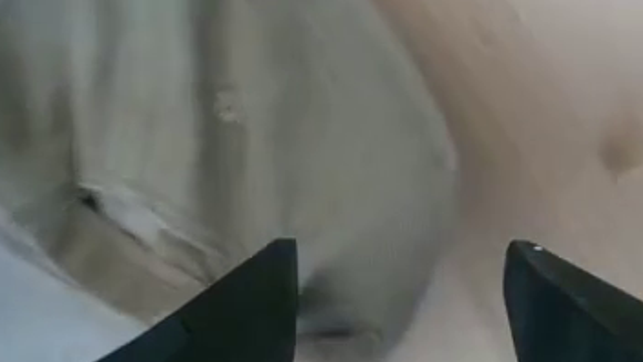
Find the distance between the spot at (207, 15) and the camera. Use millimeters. The camera is 166 mm from the spot at (207, 15).
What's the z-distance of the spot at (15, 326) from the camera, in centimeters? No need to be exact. It's about 23 cm away.
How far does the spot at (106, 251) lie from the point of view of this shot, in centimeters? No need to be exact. Depth: 21 cm.
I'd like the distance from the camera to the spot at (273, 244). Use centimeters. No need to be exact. Around 10 cm.
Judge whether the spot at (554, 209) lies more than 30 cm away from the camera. No
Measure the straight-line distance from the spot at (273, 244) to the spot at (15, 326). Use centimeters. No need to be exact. It comes to 18 cm.
